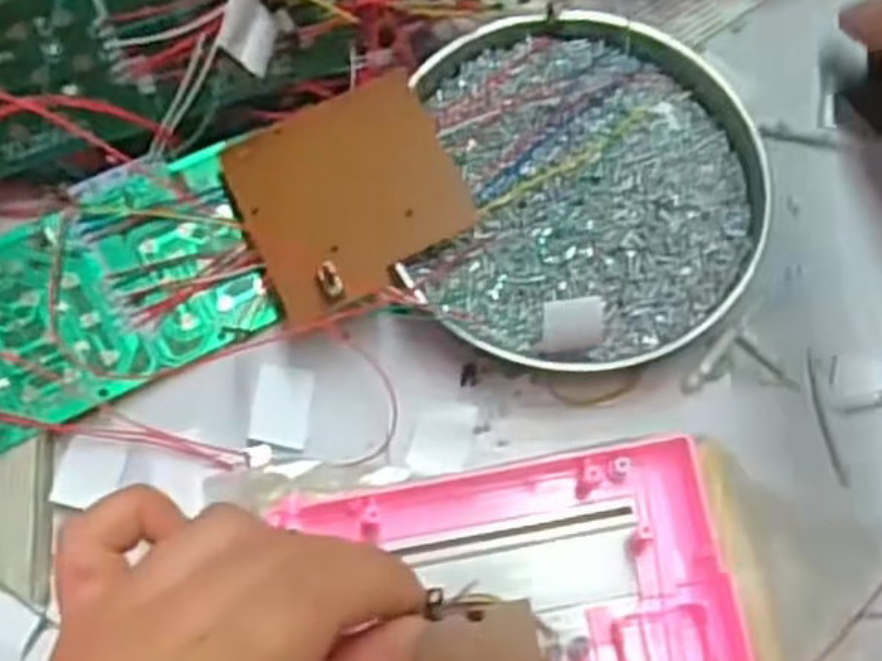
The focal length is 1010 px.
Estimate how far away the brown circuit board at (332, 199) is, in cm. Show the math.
Endpoints: (249, 242), (447, 153)
True span ≈ 7.6 cm
Span in pixels = √((447 − 249)² + (242 − 153)²) = 217 px
Depth = focal length × true span ÷ span in pixels = 1010 × 7.6 ÷ 217 = 35.4 cm
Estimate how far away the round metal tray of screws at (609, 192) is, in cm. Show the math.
Endpoints: (404, 267), (759, 267)
True span ≈ 12.5 cm
Span in pixels = 759 − 404 = 355 px
Depth = focal length × true span ÷ span in pixels = 1010 × 12.5 ÷ 355 = 35.6 cm
